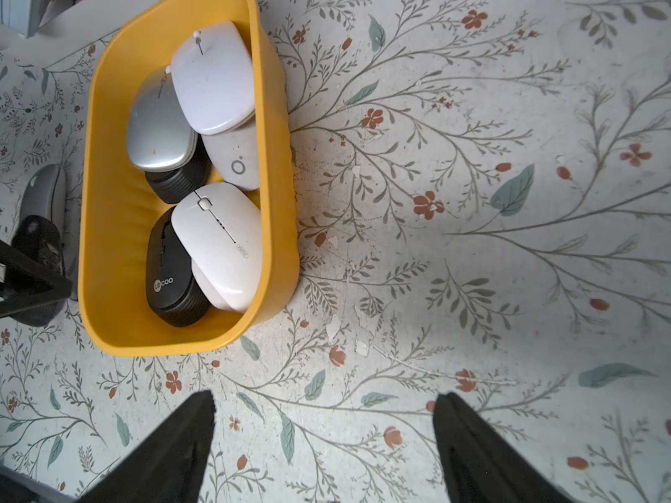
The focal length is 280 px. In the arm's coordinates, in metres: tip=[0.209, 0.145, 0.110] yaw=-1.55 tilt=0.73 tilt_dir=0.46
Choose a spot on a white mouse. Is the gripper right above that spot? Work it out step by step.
White mouse: at (217, 217)
Going straight down, the gripper lands at: (383, 354)
Gap right in the image: about -0.103 m
Gap up in the image: about 0.086 m
Image right, in the arm's axes = (cos(yaw), sin(yaw)) = (cos(-1.55), sin(-1.55)) = (0.021, -1.000)
Image up, in the arm's axes = (-sin(yaw), cos(yaw)) = (1.000, 0.021)
Move = gap right * image right + gap up * image up = -0.103 * (0.021, -1.000) + 0.086 * (1.000, 0.021) = (0.084, 0.105) m
New position = tip + move = (0.209, 0.145) + (0.084, 0.105) = (0.293, 0.250) m
Length of the move = sqrt(0.084^2 + 0.105^2) = 0.134 m
Lined up (within 0.02 m)? 0.134 >= 0.02, so no
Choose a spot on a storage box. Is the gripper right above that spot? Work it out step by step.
Storage box: at (122, 208)
Going straight down, the gripper lands at: (383, 354)
Gap right in the image: about -0.206 m
Gap up in the image: about 0.104 m
Image right, in the arm's axes = (cos(yaw), sin(yaw)) = (cos(-1.55), sin(-1.55)) = (0.021, -1.000)
Image up, in the arm's axes = (-sin(yaw), cos(yaw)) = (1.000, 0.021)
Move = gap right * image right + gap up * image up = -0.206 * (0.021, -1.000) + 0.104 * (1.000, 0.021) = (0.100, 0.208) m
New position = tip + move = (0.209, 0.145) + (0.100, 0.208) = (0.309, 0.353) m
Length of the move = sqrt(0.100^2 + 0.208^2) = 0.231 m
Lined up (within 0.02 m)? 0.231 >= 0.02, so no
